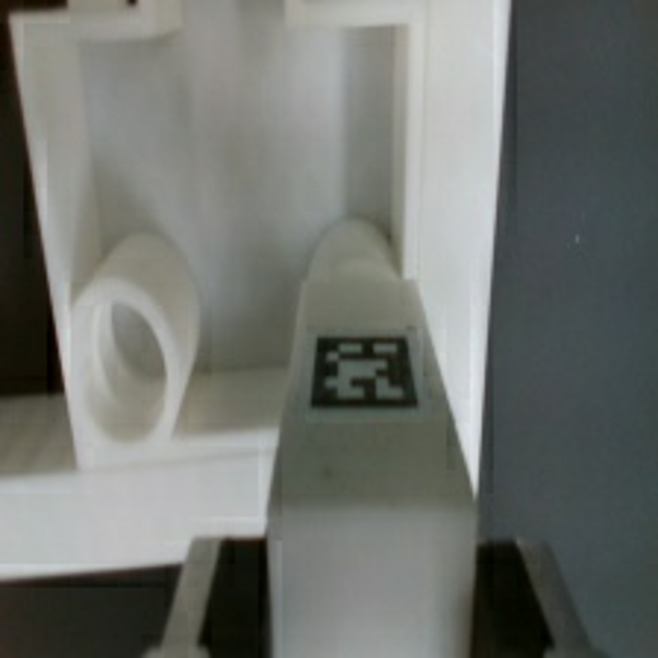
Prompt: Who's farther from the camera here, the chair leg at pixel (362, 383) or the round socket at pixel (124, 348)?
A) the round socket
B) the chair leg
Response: A

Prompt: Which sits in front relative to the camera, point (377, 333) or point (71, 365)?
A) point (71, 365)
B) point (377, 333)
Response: B

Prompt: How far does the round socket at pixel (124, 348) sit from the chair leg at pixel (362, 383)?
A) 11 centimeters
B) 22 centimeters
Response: A

